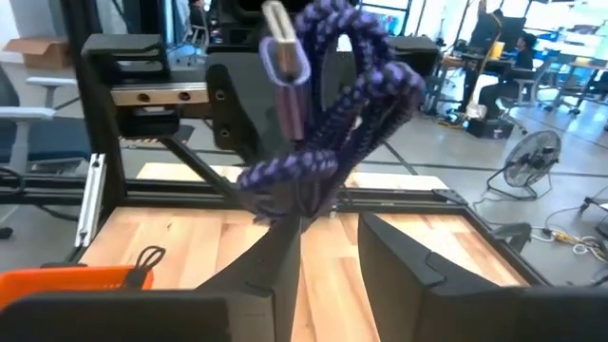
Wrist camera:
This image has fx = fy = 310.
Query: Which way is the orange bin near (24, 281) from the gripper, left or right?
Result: left
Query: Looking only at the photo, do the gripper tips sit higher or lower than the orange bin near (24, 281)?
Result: higher
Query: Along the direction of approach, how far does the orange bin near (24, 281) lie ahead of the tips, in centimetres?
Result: 18
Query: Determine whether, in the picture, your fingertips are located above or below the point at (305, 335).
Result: above
